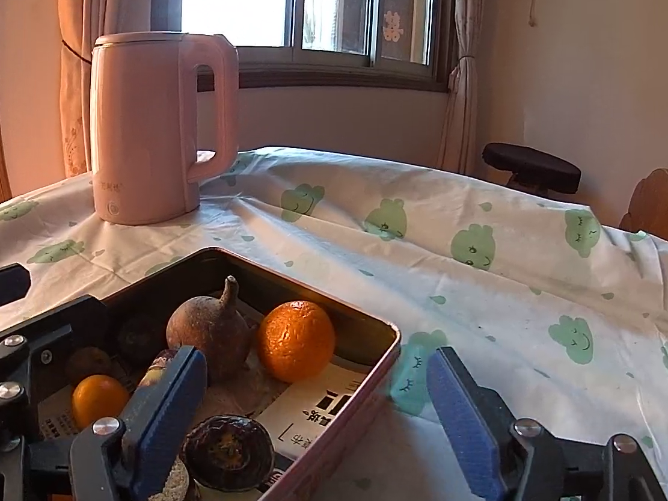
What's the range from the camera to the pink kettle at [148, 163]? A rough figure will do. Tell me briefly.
36 centimetres from the camera.
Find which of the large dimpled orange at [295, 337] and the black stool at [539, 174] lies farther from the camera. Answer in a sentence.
My answer is the black stool.
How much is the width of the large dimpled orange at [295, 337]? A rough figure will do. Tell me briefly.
Probably around 4 centimetres.
